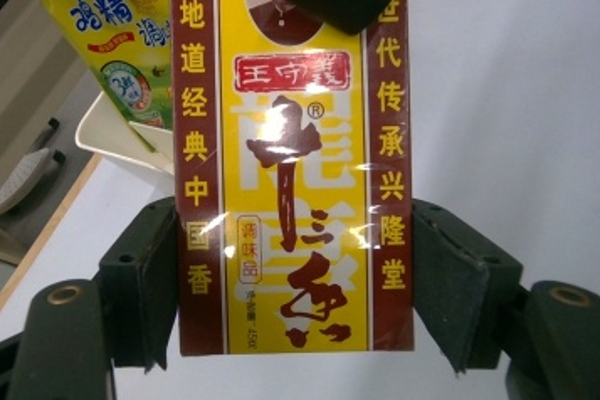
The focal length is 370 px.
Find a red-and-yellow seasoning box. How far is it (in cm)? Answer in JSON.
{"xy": [293, 103], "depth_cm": 8.0}
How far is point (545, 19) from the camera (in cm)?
24.4
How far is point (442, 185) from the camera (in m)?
0.226
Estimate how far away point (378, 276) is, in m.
0.080
